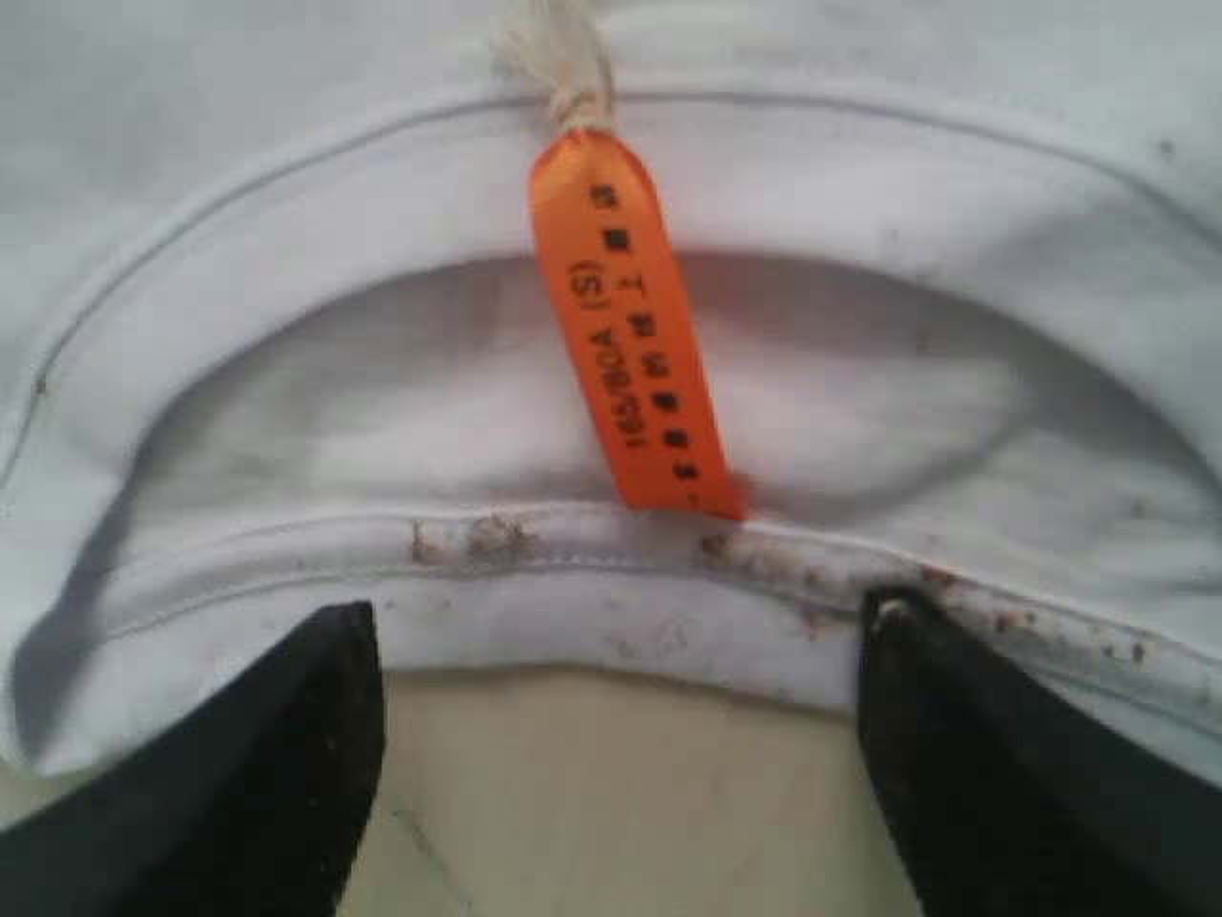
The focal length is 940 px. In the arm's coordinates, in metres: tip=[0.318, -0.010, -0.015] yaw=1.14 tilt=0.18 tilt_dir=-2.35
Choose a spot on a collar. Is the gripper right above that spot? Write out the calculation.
Collar: at (571, 575)
Where the gripper would land: (629, 638)
Error right in the picture ≈ -0.008 m
Error up in the picture ≈ 0.008 m
Picture right, in the arm's axes = (cos(yaw), sin(yaw)) = (cos(1.14), sin(1.14)) = (0.418, 0.909)
Picture up, in the arm's axes = (-sin(yaw), cos(yaw)) = (-0.909, 0.418)
Move = error right × picture right + error up × picture up = -0.008 × (0.418, 0.909) + 0.008 × (-0.909, 0.418) = (-0.011, -0.004) m
Target = tip + move = (0.318, -0.010) + (-0.011, -0.004) = (0.307, -0.014) m
Distance to move = √((-0.011)² + (-0.004)²) = 0.012 m
Lined up (within 0.02 m)? 0.012 < 0.02, so yes
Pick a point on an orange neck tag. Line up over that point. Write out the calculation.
Orange neck tag: at (631, 325)
Where the gripper would land: (629, 638)
Error right in the picture ≈ 0.001 m
Error up in the picture ≈ 0.046 m
Picture right, in the arm's axes = (cos(yaw), sin(yaw)) = (cos(1.14), sin(1.14)) = (0.418, 0.909)
Picture up, in the arm's axes = (-sin(yaw), cos(yaw)) = (-0.909, 0.418)
Move = error right × picture right + error up × picture up = 0.001 × (0.418, 0.909) + 0.046 × (-0.909, 0.418) = (-0.041, 0.020) m
Target = tip + move = (0.318, -0.010) + (-0.041, 0.020) = (0.277, 0.010) m
Distance to move = √((-0.041)² + 0.020²) = 0.046 m
Lined up to begin with (within 0.02 m)? 0.046 ≥ 0.02, so no
